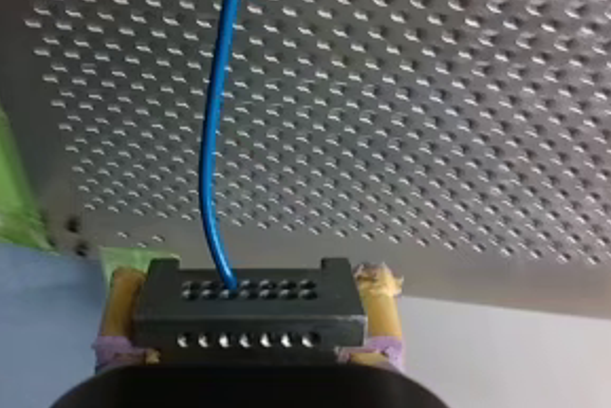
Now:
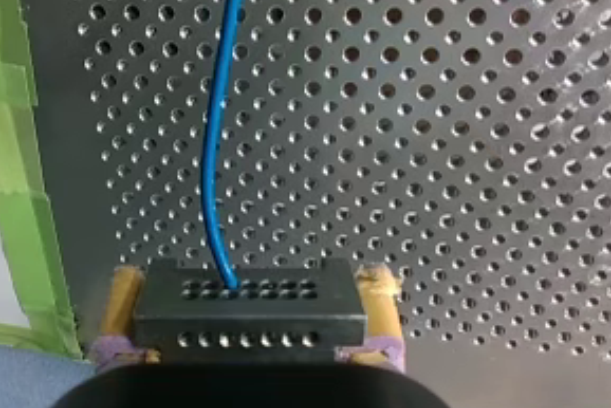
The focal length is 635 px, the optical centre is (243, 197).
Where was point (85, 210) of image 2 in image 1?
[39, 125]
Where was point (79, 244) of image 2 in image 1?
[37, 154]
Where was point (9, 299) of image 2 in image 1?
out of view
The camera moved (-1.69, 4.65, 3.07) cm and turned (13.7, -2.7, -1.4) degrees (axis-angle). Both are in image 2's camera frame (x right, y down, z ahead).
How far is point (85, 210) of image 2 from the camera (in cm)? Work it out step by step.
Same point in image 1: (39, 125)
Lens distortion: small
With the camera's turn undone = (39, 125) rotated by (-13.7, 2.7, 1.4) degrees = (71, 273)
Shift in y = 273 − 210 = 63 px
Pixels from centre = 273 − 197 = 76 px
Depth = (focal length × move down − pixels from centre × move ahead) / shift = (635 × 4.65 − 76 × 3.07) / 63 = (2952.75 − 233.32) / 63 = 2719.43 / 63 = 43.2 cm
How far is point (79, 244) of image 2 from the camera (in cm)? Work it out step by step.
Same point in image 1: (37, 154)
Lens distortion: small
With the camera's turn undone = (37, 154) rotated by (-13.7, 2.7, 1.4) degrees = (67, 302)
Shift in y = 302 − 244 = 58 px
Pixels from centre = 302 − 197 = 105 px
Depth = (focal length × move down − pixels from centre × move ahead) / shift = (635 × 4.65 − 105 × 3.07) / 58 = (2952.75 − 322.35) / 58 = 2630.4 / 58 = 45.4 cm
